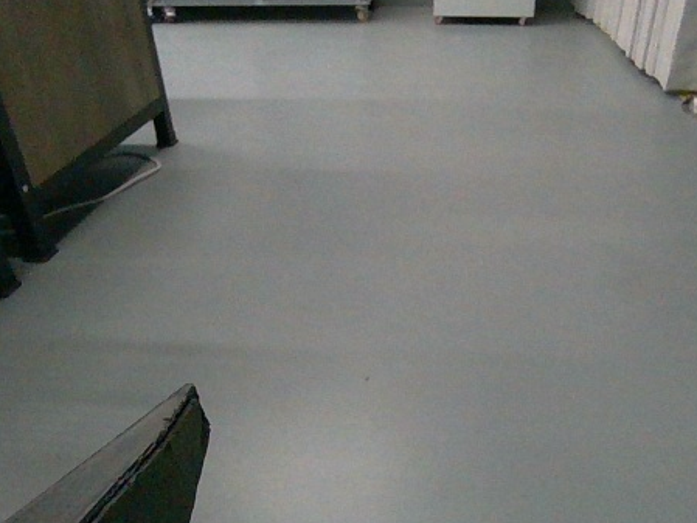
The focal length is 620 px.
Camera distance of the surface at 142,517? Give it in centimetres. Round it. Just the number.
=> 8
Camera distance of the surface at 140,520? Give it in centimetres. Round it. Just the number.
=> 8
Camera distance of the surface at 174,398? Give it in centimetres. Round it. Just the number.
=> 9
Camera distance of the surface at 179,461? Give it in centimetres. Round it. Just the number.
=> 9
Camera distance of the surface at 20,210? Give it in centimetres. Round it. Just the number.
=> 127
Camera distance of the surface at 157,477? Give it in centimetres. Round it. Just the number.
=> 8
